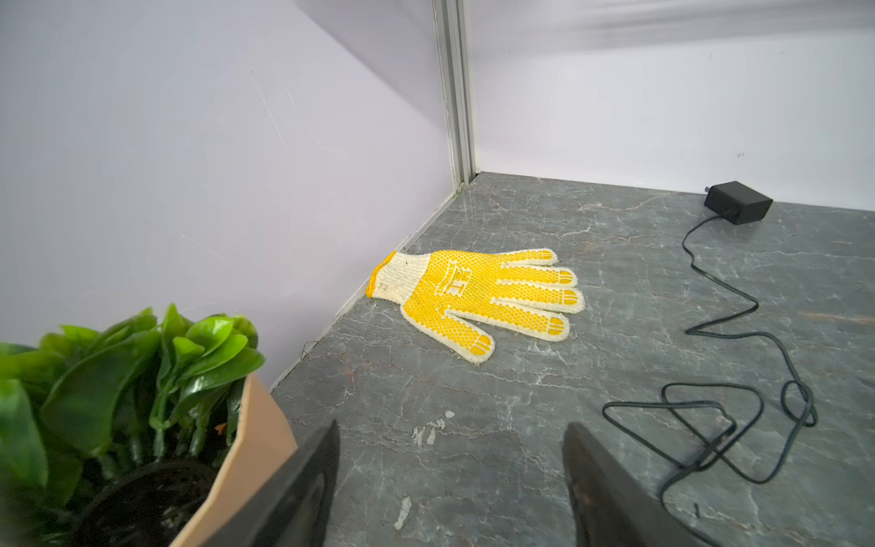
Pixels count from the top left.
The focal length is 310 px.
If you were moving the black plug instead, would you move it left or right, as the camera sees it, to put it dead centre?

left

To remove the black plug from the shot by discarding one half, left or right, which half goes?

right

